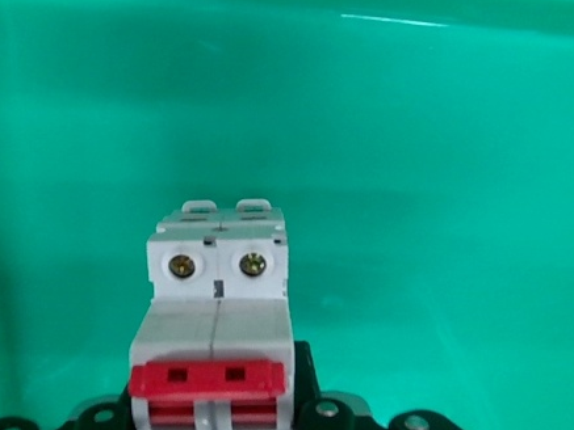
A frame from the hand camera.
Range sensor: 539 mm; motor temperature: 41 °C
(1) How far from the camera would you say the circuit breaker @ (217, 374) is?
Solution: Roughly 109 millimeters
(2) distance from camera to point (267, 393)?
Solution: Roughly 108 millimeters
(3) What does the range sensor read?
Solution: 539 mm
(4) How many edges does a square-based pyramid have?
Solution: Eight edges
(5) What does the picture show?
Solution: A black gripper is holding a white two-pole circuit breaker with a red switch bar in front of a shiny green surface.
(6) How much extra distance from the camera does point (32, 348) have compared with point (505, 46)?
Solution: Roughly 52 millimeters
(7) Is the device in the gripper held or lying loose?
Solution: Held by the gripper
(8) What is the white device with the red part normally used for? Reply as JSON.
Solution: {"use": "switching off an electrical circuit when there is too much current"}
